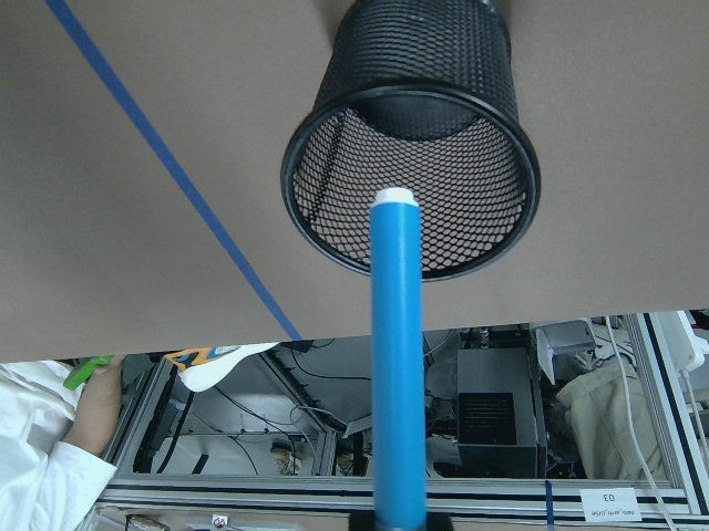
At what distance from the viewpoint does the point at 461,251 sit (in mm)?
209

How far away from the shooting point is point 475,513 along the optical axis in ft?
2.60

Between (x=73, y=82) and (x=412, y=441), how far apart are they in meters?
0.26

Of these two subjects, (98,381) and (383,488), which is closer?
(383,488)

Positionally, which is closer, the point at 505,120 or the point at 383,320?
the point at 383,320

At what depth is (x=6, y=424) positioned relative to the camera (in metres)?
0.92

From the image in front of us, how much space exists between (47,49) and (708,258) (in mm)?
395

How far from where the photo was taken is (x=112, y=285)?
0.41 meters

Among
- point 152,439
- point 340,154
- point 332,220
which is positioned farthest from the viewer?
point 152,439

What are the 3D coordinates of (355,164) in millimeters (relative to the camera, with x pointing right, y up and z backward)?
(0, 47, -241)

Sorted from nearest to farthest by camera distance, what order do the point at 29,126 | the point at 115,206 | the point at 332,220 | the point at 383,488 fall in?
1. the point at 383,488
2. the point at 332,220
3. the point at 29,126
4. the point at 115,206

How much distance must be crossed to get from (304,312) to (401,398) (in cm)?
28.5

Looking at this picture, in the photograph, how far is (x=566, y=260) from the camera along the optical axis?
0.33 metres

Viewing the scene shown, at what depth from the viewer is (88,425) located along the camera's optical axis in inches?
38.35

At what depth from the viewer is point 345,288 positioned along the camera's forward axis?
38.2cm

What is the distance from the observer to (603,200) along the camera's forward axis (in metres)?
0.29

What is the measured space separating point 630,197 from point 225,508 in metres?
0.91

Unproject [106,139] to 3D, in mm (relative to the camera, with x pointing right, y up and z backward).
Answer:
(-147, 73, -302)

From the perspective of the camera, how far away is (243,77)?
0.853ft

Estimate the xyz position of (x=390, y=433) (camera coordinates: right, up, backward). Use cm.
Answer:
(0.9, -4.4, -13.2)

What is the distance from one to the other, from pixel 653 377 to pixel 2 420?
112.9cm

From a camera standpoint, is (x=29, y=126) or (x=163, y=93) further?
(x=29, y=126)

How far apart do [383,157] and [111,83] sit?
0.15 metres
